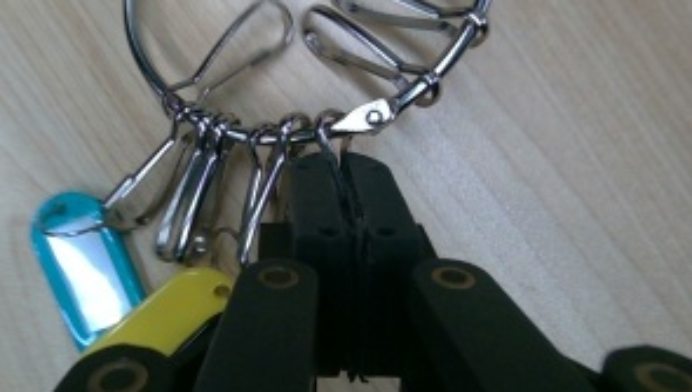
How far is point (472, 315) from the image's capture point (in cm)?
6.6

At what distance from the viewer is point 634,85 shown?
130 mm

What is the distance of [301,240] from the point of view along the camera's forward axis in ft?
0.261

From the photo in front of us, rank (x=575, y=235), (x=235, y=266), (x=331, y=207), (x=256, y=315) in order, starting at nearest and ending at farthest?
(x=256, y=315) → (x=331, y=207) → (x=235, y=266) → (x=575, y=235)

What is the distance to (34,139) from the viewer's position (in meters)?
0.123

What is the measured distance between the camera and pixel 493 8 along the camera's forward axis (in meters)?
0.127

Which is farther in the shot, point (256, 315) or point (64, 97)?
point (64, 97)

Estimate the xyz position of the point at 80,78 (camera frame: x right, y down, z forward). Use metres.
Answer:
(-0.068, -0.030, 0.123)

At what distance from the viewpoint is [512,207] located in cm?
13.1

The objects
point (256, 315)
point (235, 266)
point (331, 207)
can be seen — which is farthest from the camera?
point (235, 266)

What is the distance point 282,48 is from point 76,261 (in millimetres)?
74

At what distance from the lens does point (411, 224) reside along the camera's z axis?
0.084m

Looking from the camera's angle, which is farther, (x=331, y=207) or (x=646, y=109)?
(x=646, y=109)

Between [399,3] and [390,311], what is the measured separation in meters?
0.079

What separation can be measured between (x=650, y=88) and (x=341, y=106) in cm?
7.5

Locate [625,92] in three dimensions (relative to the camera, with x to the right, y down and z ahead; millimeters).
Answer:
(67, -25, 130)

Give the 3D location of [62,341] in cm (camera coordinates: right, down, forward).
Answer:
(-7.3, 3.8, 12.6)

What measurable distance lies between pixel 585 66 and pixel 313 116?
67 mm

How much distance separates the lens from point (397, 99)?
0.417 ft

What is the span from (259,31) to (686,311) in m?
0.124

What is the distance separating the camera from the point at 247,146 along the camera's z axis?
0.125 m

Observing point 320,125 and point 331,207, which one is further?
point 320,125

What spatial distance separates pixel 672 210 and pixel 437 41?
70 mm
